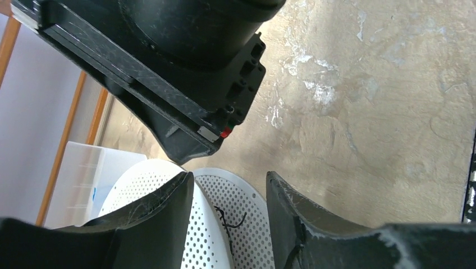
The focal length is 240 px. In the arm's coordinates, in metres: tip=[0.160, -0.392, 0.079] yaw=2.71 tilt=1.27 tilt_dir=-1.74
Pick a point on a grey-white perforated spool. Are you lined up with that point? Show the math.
Grey-white perforated spool: at (233, 195)
Going straight down, the gripper lands at: (282, 188)
Offset right in the picture ≈ -0.052 m
Offset up in the picture ≈ -0.003 m
Picture right, in the arm's axes = (cos(yaw), sin(yaw)) = (cos(2.71), sin(2.71)) = (-0.908, 0.418)
Picture up, in the arm's axes = (-sin(yaw), cos(yaw)) = (-0.418, -0.908)
Move = offset right * picture right + offset up * picture up = -0.052 * (-0.908, 0.418) + (-0.003) * (-0.418, -0.908) = (0.048, -0.019) m
Target = tip + move = (0.160, -0.392) + (0.048, -0.019) = (0.208, -0.411) m
Distance to move = sqrt(0.048^2 + (-0.019)^2) = 0.052 m
Lined up (within 0.02 m)? 0.052 >= 0.02, so no
